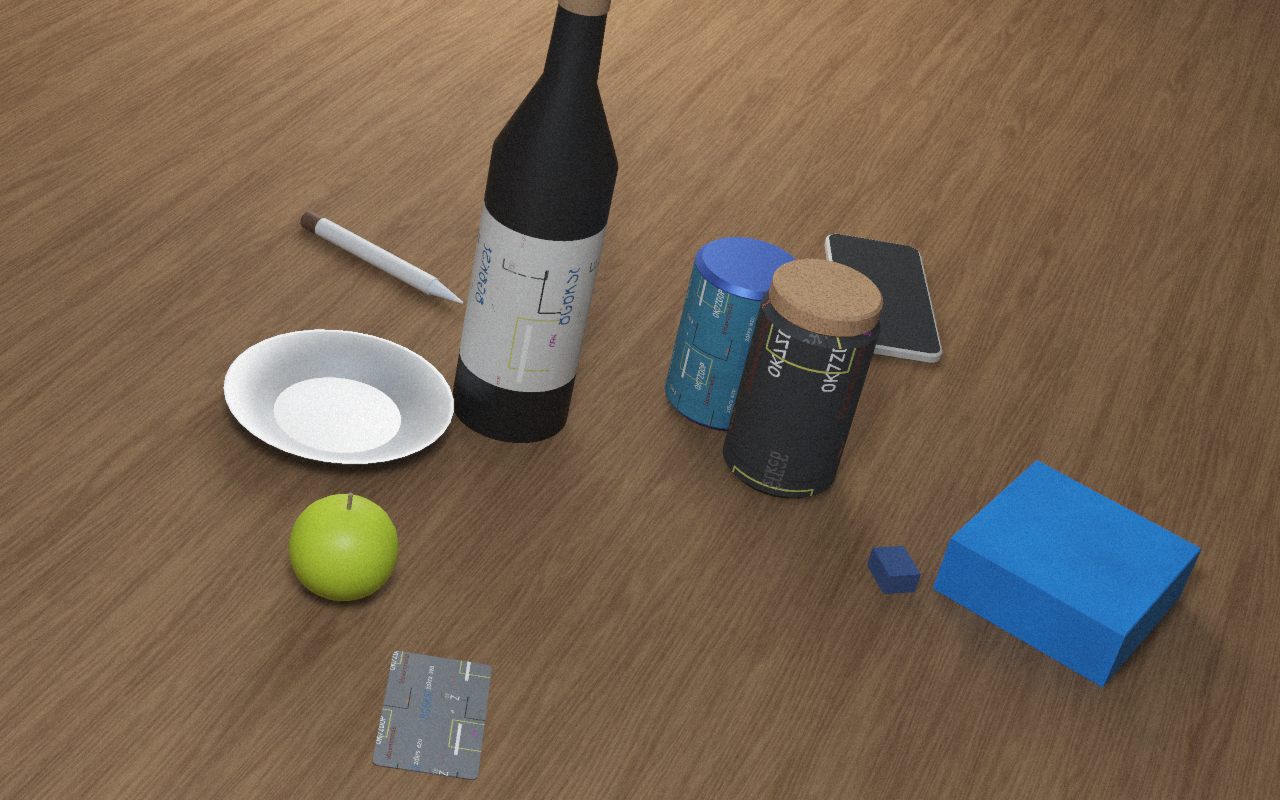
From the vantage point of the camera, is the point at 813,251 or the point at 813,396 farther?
the point at 813,251

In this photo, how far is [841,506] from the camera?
4.077 feet

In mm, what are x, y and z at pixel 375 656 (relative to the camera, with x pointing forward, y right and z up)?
(1051, -143, -139)

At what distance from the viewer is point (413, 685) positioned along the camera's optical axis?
3.402 feet

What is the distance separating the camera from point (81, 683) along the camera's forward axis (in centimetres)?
99.4

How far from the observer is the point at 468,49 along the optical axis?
1689 mm

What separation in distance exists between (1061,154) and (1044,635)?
0.70 m

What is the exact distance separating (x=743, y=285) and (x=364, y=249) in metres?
0.30

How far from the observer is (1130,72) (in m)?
1.93

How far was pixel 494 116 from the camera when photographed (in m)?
1.59

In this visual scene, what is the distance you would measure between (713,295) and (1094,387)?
1.138 feet

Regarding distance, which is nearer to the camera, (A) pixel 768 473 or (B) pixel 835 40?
(A) pixel 768 473

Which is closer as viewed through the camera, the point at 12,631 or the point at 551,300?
the point at 12,631

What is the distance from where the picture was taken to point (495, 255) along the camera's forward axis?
1166mm

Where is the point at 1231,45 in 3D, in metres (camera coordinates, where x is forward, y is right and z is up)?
(2.041, 0.620, 0.372)

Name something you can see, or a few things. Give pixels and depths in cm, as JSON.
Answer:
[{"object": "box", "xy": [1066, 571], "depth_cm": 116.0}, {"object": "phone", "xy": [899, 292], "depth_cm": 146.5}]

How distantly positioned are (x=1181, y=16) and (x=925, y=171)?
58.2 centimetres

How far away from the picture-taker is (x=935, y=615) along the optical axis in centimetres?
117.0
